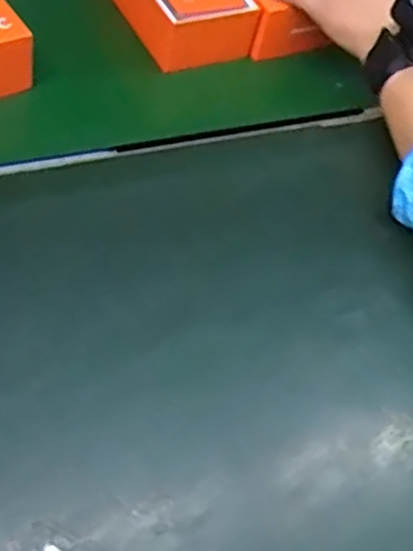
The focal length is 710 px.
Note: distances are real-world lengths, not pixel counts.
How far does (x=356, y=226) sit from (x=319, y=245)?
4.8cm

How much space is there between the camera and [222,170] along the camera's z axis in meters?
0.609

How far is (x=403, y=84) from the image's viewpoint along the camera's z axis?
64.2cm

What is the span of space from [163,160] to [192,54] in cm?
13.6

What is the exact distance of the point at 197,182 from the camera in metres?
0.592

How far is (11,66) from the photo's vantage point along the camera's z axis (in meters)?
0.601

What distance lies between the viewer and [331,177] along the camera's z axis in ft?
2.159

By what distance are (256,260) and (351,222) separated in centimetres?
11.4

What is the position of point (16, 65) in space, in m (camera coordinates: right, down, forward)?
(-0.164, -0.182, 0.604)

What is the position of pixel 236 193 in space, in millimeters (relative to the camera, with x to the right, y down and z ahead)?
(24, -68, 602)

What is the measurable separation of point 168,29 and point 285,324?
289 millimetres

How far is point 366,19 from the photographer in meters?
0.642

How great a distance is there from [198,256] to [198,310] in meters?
0.047

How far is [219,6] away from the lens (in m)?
0.673

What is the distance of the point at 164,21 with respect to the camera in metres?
0.642

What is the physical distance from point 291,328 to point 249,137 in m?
0.189

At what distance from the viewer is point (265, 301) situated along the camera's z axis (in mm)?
560

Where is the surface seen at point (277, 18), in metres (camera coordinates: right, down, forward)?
(0.065, -0.242, 0.691)
